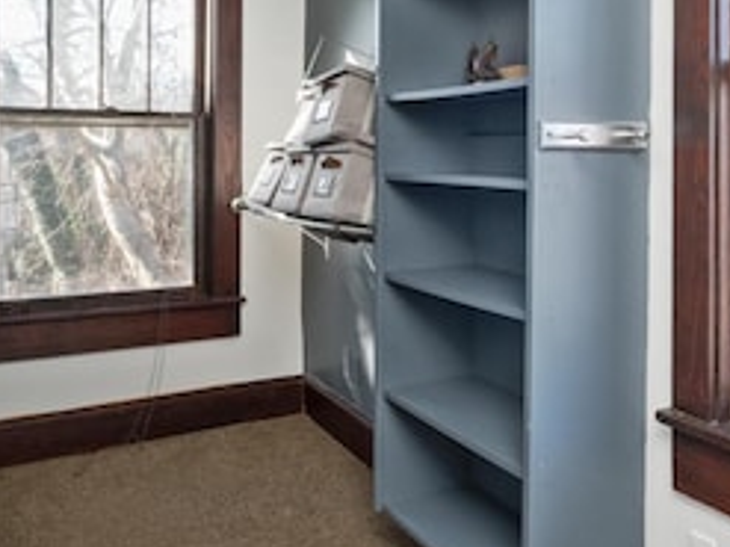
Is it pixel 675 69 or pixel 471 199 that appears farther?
pixel 471 199

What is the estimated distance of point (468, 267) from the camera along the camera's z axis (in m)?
2.55

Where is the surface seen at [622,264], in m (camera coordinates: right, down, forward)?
(0.59, -0.02, 1.80)

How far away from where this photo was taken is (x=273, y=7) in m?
3.83

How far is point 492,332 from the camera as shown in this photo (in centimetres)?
255

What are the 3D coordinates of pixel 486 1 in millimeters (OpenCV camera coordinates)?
(381, -854, 2454)

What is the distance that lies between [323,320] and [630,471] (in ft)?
6.92

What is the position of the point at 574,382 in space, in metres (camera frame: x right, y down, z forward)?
(0.47, 0.24, 1.80)

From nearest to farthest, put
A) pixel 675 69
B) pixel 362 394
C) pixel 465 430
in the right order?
pixel 675 69, pixel 465 430, pixel 362 394

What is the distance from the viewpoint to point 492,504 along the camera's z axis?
8.22ft

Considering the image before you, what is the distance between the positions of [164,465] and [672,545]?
2199 mm

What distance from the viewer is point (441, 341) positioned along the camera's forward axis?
260 centimetres

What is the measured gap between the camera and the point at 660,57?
5.64 feet

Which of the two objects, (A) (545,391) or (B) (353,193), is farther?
(B) (353,193)

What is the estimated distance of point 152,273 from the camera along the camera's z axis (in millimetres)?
3843

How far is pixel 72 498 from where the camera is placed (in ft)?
10.7

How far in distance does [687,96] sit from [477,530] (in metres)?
1.33

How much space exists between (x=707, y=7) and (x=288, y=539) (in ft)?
6.73

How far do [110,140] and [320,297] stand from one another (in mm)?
1112

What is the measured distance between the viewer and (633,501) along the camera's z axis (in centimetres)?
190

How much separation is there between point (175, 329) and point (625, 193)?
98.9 inches

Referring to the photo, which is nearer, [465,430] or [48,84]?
[465,430]

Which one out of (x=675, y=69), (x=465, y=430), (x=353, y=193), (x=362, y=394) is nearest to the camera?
(x=675, y=69)
